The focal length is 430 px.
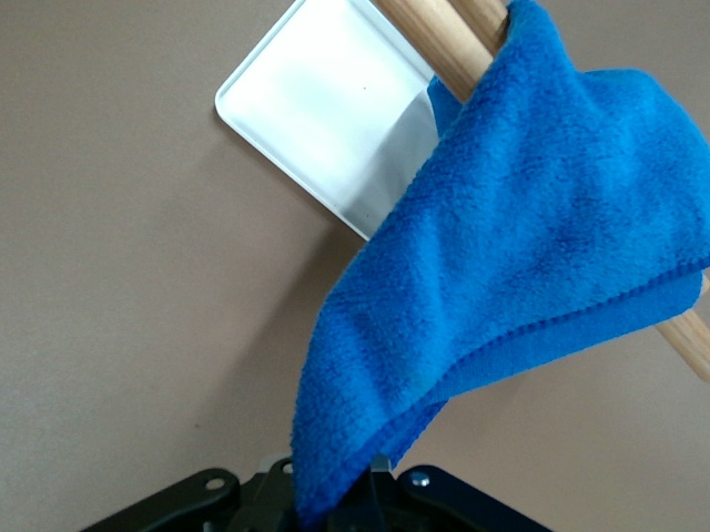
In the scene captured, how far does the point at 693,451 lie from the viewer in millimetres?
369

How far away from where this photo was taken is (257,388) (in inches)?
9.61

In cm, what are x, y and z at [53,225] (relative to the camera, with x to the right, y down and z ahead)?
(-14.8, -2.2, 20.7)

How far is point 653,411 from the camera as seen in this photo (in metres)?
0.350

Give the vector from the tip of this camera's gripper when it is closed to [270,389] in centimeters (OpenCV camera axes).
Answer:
(-4.0, 0.6, 8.2)

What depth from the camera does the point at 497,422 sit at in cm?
30.0

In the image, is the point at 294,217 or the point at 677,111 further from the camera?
the point at 294,217

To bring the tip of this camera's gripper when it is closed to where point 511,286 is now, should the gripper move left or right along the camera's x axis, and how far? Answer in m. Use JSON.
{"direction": "right", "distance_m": 0.059}

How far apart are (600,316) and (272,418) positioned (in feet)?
0.594

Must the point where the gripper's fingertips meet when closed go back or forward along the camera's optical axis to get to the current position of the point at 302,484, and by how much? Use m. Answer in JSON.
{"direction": "back", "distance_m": 0.058}

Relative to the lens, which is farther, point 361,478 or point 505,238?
point 505,238

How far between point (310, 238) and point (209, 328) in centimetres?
7.4

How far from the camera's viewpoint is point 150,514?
0.098m

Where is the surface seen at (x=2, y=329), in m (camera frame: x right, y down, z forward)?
(-0.170, 0.028, 0.203)

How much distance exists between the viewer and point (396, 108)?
10.01 inches

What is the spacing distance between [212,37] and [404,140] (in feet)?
0.387

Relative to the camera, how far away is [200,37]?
22.2cm

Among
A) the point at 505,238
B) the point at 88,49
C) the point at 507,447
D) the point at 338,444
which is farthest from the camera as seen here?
the point at 507,447

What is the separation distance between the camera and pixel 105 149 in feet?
0.694

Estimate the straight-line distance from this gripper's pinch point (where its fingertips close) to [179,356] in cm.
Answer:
10.9

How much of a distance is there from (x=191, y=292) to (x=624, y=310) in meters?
0.199

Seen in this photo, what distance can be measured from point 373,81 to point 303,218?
3.53 inches

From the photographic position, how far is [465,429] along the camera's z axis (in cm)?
29.2

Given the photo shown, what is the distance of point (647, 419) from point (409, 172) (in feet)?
0.943

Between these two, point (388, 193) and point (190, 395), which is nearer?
point (190, 395)

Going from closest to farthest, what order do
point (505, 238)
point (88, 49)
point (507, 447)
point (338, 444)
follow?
point (338, 444) → point (505, 238) → point (88, 49) → point (507, 447)

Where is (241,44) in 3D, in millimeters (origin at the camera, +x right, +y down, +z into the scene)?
(-63, -121, 228)
